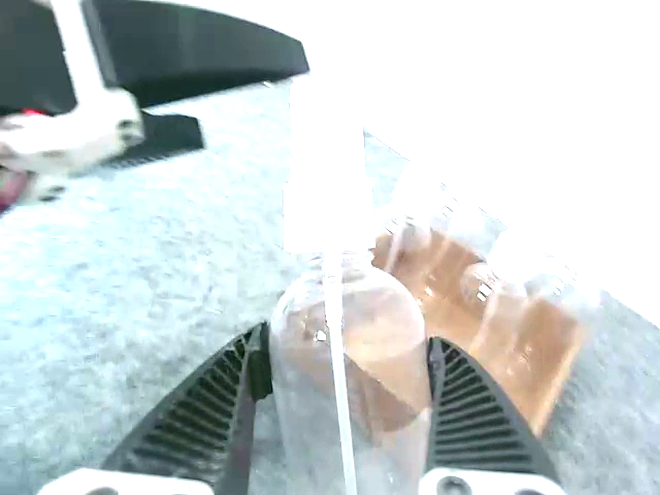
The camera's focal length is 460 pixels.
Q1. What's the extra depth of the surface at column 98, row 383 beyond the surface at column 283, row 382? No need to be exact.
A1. Looks like 14 cm.

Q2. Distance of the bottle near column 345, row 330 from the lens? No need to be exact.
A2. Approximately 11 cm.

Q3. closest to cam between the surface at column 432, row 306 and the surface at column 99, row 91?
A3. The surface at column 99, row 91 is the nearer one.

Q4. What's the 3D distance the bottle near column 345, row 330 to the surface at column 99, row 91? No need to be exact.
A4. 9 cm or so.

